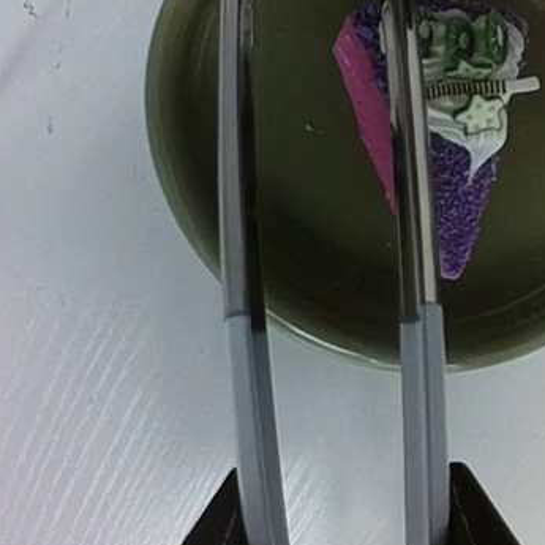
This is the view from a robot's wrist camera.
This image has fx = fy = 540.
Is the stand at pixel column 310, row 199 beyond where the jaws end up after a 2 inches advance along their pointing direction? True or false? True.
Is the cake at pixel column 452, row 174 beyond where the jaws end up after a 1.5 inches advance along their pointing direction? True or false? True.
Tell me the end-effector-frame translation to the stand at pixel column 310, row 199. Left by 1.0 centimetres / up by 2.5 centimetres / forward by 7.6 centimetres.
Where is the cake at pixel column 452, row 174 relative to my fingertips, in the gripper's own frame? Right by 2.6 centimetres / up by 3.8 centimetres / forward by 6.3 centimetres.
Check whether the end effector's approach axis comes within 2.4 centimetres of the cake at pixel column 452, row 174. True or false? False.
